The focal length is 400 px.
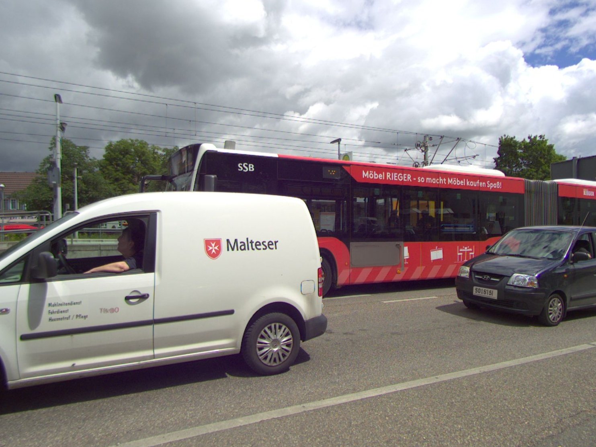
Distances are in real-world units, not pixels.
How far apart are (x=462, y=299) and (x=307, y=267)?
4429 mm

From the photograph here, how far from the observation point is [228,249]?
3759 millimetres

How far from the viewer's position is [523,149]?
5818 cm

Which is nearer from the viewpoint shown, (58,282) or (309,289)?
(58,282)

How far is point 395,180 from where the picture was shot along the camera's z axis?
9236 millimetres

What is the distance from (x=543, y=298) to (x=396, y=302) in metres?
2.35

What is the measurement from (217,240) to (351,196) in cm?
842

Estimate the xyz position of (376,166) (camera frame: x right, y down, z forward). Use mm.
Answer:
(1716, -1208, 8931)

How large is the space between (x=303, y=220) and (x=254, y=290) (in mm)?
956

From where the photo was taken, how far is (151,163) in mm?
51781

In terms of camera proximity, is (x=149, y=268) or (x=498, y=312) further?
(x=498, y=312)

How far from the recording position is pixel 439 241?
10021mm

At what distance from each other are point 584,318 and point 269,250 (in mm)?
5994

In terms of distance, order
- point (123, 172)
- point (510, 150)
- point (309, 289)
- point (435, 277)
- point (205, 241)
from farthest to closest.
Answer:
point (510, 150)
point (123, 172)
point (435, 277)
point (309, 289)
point (205, 241)

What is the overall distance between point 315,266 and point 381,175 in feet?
17.2

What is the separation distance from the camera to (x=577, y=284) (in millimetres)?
6973

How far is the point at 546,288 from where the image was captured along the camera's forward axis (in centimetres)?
639

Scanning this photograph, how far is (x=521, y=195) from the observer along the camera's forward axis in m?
11.7

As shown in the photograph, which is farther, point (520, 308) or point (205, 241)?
point (520, 308)

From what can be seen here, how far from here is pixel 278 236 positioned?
411 cm

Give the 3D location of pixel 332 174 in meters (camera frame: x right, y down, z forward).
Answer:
(0.72, -0.98, 8.37)

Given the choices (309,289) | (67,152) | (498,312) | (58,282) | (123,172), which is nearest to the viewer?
(58,282)

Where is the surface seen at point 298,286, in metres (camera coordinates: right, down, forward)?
(0.00, 0.64, 4.15)
